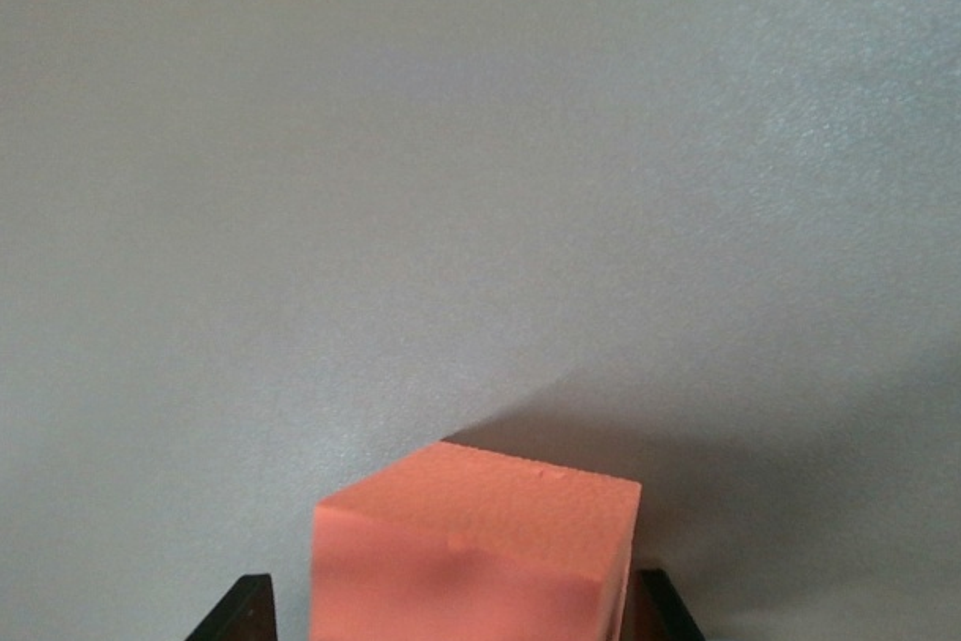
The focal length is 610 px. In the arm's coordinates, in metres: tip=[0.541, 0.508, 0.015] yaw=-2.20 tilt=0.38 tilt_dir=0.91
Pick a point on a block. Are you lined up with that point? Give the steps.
Block: at (469, 569)
Where the gripper would land: (455, 581)
Gap right in the image ≈ 0.025 m
Gap up in the image ≈ 0.027 m
Image right, in the arm's axes = (cos(yaw), sin(yaw)) = (cos(-2.20), sin(-2.20)) = (-0.589, -0.808)
Image up, in the arm's axes = (-sin(yaw), cos(yaw)) = (0.808, -0.589)
Move = gap right · image right + gap up · image up = 0.025 · (-0.589, -0.808) + 0.027 · (0.808, -0.589) = (0.007, -0.036) m
Target = tip + move = (0.541, 0.508) + (0.007, -0.036) = (0.548, 0.472) m
Distance to move = √(0.007² + (-0.036)²) = 0.037 m
Lined up (within 0.02 m)? 0.037 ≥ 0.02, so no
